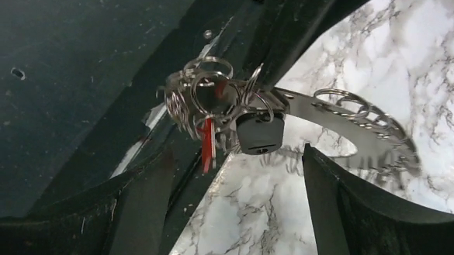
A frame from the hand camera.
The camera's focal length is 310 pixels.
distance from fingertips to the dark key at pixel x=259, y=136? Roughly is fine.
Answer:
About 2 centimeters.
